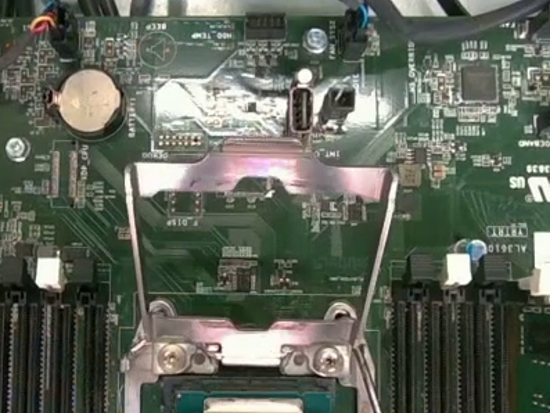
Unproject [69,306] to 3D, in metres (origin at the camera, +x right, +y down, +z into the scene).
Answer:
(-0.062, 0.030, 0.160)

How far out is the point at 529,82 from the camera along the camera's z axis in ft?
0.61

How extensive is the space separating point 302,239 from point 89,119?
75 millimetres

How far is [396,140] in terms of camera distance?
17.9cm

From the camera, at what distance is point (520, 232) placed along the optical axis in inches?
6.98

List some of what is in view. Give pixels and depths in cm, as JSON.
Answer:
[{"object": "cpu cover", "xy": [259, 171], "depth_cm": 17.2}]

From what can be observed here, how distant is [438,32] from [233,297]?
101 mm

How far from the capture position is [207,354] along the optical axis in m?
0.16

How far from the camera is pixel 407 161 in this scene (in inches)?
7.02

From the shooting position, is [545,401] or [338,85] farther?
[338,85]

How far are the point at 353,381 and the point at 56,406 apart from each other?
0.297ft

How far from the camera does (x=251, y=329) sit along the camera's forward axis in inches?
6.37

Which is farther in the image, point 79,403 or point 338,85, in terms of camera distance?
point 338,85

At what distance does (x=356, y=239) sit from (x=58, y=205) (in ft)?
0.31

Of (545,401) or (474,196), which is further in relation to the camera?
(474,196)

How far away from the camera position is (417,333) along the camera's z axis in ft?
0.55

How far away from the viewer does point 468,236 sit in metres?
0.18

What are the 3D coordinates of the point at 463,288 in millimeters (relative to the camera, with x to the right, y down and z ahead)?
(55, 25, 166)
